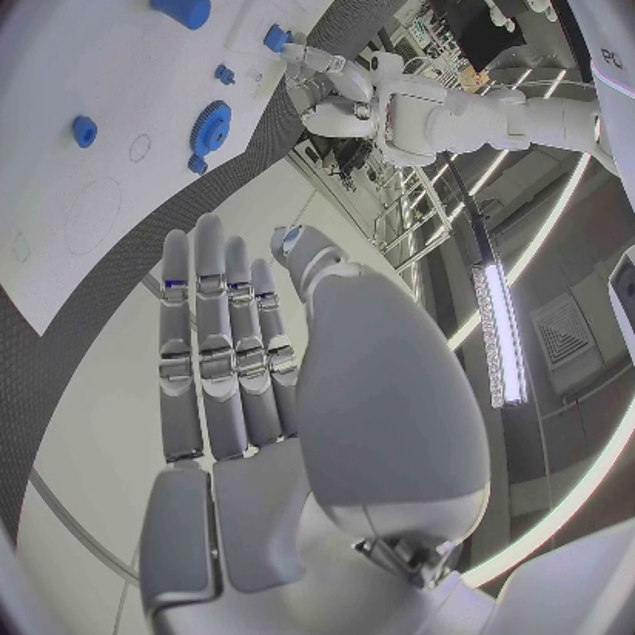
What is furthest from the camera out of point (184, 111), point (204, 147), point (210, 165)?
point (210, 165)

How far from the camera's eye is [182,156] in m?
0.186

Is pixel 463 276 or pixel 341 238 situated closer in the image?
pixel 341 238

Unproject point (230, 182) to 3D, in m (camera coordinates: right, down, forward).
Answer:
(-0.190, -0.234, 0.393)

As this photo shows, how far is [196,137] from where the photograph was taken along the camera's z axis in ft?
0.571

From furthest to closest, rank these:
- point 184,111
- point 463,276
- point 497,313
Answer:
point 463,276
point 497,313
point 184,111

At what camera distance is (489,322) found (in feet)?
1.535

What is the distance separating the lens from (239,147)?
307 mm

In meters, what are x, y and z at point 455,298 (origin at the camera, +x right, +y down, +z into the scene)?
(1.525, -0.164, 2.000)

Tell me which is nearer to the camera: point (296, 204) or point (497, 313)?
point (497, 313)

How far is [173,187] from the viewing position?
21.0 centimetres

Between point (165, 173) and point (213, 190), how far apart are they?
0.181 metres

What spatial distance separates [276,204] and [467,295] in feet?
6.676

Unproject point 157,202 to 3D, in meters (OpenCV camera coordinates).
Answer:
(-0.198, -0.113, 0.198)

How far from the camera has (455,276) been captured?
6.750 feet

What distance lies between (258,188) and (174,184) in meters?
0.783

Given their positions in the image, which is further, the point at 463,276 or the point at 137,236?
the point at 463,276

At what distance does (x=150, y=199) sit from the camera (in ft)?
0.588

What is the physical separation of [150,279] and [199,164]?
0.529 metres

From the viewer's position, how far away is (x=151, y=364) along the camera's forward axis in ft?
1.728

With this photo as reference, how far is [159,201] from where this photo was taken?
0.199 metres

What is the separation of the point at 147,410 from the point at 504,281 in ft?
3.643

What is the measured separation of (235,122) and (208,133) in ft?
0.259
